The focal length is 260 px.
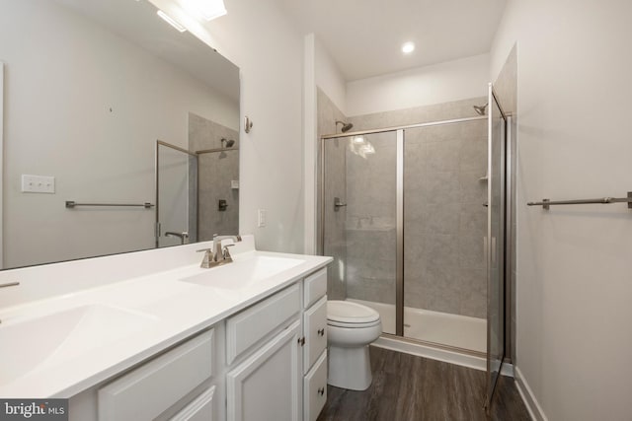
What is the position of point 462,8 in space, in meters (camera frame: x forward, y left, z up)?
(1.92, -1.10, 1.51)

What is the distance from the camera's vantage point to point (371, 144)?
2.50 metres

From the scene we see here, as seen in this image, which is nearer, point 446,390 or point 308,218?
point 446,390

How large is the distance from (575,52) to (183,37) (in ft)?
5.50

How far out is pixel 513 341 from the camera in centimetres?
177

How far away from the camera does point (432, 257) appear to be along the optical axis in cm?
261

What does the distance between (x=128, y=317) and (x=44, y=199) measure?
0.46m

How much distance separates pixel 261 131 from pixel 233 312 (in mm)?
1273

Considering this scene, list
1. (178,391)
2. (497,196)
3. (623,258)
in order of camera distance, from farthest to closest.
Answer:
(497,196) > (623,258) > (178,391)

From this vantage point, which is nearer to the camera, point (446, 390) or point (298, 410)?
point (298, 410)

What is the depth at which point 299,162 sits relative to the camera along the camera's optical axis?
2.23 meters

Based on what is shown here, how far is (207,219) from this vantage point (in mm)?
1355

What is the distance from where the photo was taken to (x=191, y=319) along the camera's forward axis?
63 centimetres

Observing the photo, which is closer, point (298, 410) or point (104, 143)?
point (104, 143)

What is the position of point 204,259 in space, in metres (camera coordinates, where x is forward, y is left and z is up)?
(1.21, 0.53, -0.23)

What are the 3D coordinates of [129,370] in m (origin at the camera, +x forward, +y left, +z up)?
(0.50, 0.36, -0.31)

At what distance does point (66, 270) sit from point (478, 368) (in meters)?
2.39

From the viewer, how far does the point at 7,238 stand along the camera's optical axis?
0.71 meters

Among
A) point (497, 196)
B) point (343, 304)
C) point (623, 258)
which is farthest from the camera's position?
point (343, 304)

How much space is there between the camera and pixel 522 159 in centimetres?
162

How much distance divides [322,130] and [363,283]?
157 cm

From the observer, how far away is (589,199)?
0.95 meters

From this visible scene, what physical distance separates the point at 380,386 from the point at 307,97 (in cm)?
227
